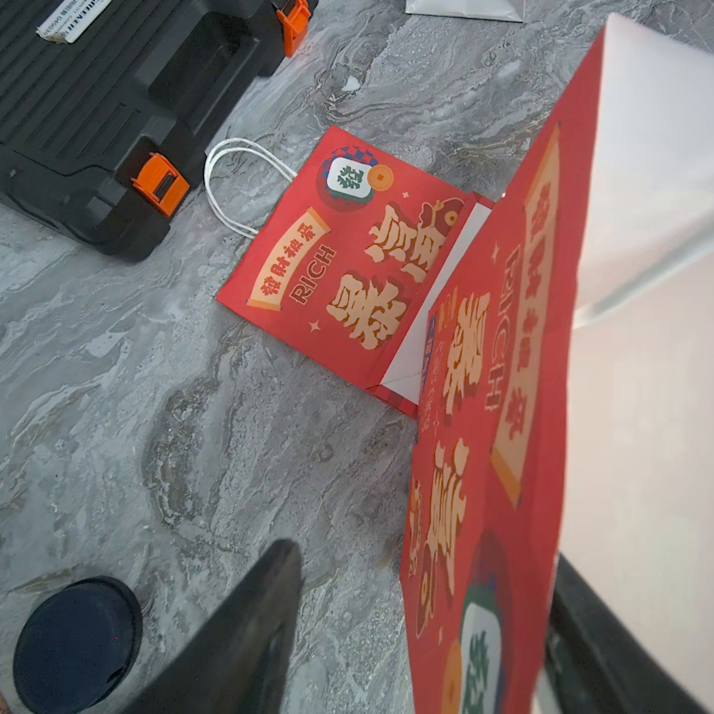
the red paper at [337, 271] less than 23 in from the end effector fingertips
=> Yes.
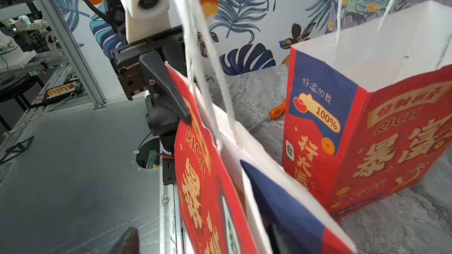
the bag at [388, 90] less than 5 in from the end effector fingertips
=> No.
